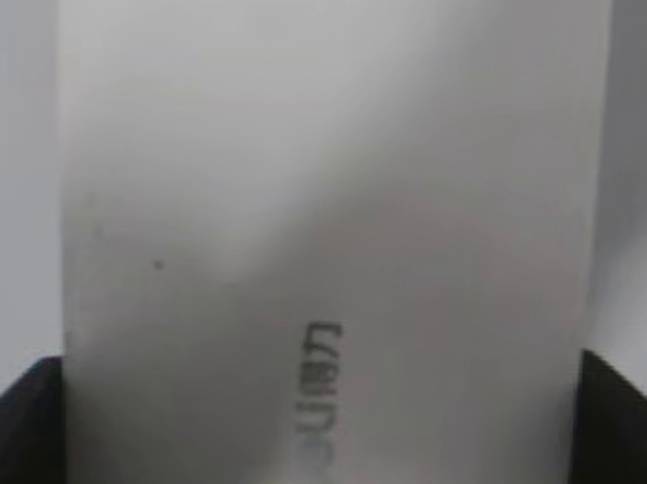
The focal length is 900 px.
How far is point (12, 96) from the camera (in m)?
0.183
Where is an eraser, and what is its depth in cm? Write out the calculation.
Position in the image: (328, 279)
Opposite edges: (63, 258), (588, 258)
Apparent size = 588 - 63 = 525 px
Physical size ~ 6.1 cm
Depth = focal length * physical size / apparent size = 900 * 6.1 / 525 = 10.5 cm
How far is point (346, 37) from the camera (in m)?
0.101
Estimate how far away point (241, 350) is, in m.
0.103
